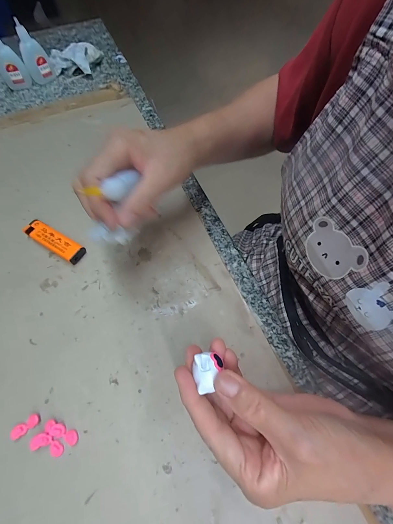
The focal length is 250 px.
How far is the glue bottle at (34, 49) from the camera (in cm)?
44.0
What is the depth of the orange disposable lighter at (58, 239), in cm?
29.7
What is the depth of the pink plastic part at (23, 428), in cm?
21.2
